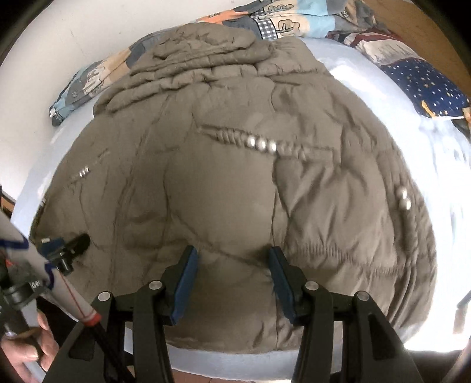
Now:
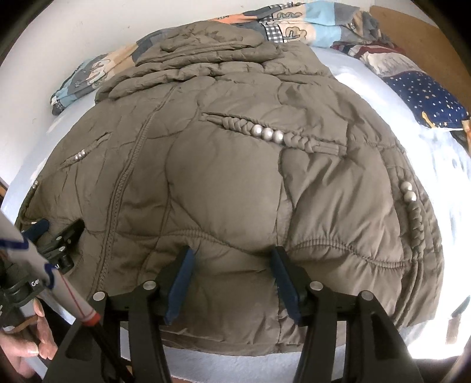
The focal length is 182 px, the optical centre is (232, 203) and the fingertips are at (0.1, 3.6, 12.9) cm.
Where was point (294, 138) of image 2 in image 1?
[287, 147]
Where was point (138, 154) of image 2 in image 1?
[139, 169]
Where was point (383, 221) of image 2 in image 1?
[379, 229]
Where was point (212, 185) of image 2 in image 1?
[209, 198]
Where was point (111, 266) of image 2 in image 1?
[119, 276]
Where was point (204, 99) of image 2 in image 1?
[199, 110]
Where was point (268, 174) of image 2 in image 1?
[262, 184]
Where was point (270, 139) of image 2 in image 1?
[264, 150]
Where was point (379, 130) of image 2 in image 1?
[374, 133]
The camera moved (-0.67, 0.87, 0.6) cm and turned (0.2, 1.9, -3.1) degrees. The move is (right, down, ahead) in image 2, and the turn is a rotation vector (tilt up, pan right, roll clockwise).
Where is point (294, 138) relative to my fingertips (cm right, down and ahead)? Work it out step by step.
In image 1: (287, 147)
Lens distortion: too large to triangulate
Depth ≈ 13.3 cm
Right of the camera ≈ 4.9 cm
Down from the camera ≈ -5.2 cm
From the fingertips = (right, down, depth) − fingertips = (4.9, -5.2, 13.3) − (0.1, 3.6, 12.9) = (4.8, -8.8, 0.4) cm
Is that point where the fingertips would close? no
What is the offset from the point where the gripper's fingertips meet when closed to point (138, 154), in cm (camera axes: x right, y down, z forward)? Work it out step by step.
In image 1: (139, 169)
Lens distortion: too large to triangulate
Depth ≈ 15.1 cm
Right of the camera ≈ -9.0 cm
Down from the camera ≈ -4.7 cm
From the fingertips = (right, down, depth) − fingertips = (-9.0, -4.7, 15.1) − (0.1, 3.6, 12.9) = (-9.1, -8.3, 2.2) cm
Is that point where the fingertips would close? no
